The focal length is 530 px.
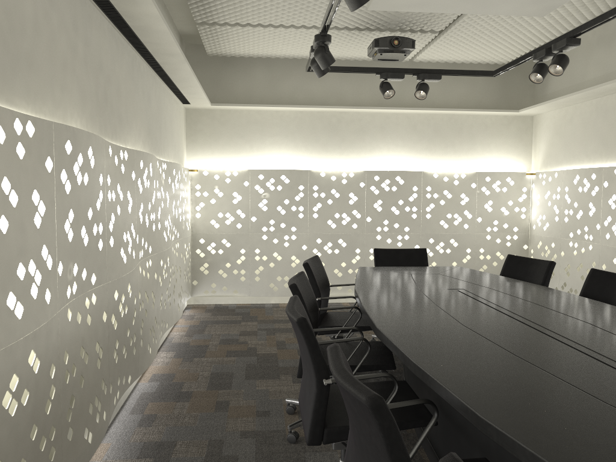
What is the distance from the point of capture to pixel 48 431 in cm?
176

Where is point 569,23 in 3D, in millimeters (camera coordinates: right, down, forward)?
(2024, -1604, 4130)

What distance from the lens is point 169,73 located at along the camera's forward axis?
12.5ft

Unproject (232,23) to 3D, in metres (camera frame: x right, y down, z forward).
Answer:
(-0.59, -1.62, 4.15)

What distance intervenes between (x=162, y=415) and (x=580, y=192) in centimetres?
400

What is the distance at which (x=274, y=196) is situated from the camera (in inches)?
214

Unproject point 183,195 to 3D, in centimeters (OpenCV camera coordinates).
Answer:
(-114, -32, 487)

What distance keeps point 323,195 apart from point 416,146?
1.13 metres

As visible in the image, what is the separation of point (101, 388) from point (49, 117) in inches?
46.4

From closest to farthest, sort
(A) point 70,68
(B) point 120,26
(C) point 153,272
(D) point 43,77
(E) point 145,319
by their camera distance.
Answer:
(D) point 43,77
(A) point 70,68
(B) point 120,26
(E) point 145,319
(C) point 153,272

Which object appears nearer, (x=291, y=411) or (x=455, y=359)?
(x=455, y=359)

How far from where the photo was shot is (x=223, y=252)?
17.8ft

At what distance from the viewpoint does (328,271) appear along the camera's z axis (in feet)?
18.2

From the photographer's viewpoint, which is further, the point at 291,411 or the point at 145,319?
the point at 145,319

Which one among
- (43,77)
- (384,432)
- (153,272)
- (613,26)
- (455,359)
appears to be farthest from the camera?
(613,26)

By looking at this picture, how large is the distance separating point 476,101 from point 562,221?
5.13 ft

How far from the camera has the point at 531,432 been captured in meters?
1.17

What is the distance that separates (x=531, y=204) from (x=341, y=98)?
231 cm

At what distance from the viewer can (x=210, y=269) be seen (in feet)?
17.9

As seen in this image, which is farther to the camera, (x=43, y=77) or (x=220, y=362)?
(x=220, y=362)

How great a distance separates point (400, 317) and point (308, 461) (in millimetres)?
762

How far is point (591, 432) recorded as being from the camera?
3.84 ft

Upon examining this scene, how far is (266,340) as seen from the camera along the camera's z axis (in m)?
4.25
